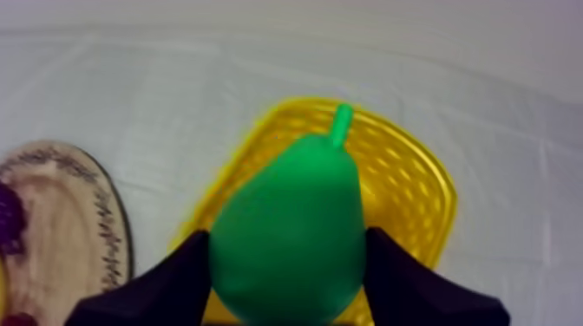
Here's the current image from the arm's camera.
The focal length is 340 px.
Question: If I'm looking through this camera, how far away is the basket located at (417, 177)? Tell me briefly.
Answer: The depth is 29.1 cm.

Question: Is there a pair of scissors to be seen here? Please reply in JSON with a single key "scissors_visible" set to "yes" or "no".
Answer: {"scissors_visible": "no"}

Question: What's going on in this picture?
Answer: A dark gripper is holding a green, pear-shaped object above a yellow basket, with part of an oval plate visible at the left.

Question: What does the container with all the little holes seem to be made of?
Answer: Plastic, by the look of it

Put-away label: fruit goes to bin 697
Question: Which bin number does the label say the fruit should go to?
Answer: The label says the fruit should go to bin 697.

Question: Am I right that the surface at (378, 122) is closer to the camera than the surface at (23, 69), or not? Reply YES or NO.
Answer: YES.

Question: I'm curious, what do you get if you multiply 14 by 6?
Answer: 84

